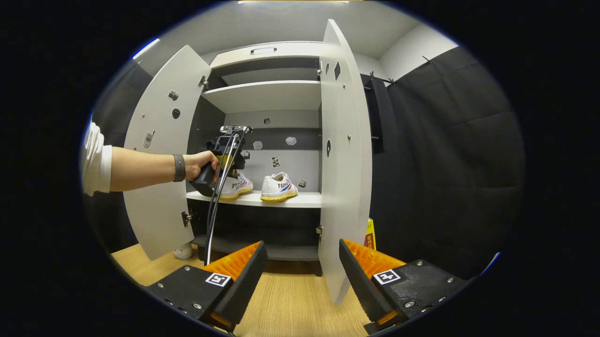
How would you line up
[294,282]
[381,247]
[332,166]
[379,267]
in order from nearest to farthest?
[379,267] → [332,166] → [294,282] → [381,247]

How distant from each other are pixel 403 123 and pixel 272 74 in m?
0.88

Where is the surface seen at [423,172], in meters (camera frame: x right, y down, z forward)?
(0.737, 0.004, 0.667)

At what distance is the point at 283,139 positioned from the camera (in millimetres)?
681

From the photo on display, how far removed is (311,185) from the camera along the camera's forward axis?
0.69 m

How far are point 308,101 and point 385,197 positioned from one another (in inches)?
30.09

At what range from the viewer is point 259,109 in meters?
0.66

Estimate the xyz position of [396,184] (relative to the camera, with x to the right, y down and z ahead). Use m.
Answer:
(0.623, 0.087, 0.816)

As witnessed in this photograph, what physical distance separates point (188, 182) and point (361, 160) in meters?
0.56

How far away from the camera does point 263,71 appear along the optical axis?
0.52 m

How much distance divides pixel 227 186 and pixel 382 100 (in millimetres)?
1136

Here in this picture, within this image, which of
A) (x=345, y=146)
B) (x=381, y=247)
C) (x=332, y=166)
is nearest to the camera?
(x=345, y=146)

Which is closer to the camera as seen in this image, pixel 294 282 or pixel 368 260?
pixel 368 260

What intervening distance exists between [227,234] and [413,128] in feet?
3.97

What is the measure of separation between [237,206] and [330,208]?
527 millimetres

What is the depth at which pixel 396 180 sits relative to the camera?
817 mm

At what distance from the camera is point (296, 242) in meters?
0.50

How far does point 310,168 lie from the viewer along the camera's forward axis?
2.253 ft

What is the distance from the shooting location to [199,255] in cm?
40.8

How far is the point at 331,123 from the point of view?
0.31 m

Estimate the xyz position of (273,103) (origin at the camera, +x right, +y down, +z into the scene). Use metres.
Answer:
(-0.117, -0.346, 0.589)

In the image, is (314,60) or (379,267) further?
(314,60)

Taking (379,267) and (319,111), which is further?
(319,111)
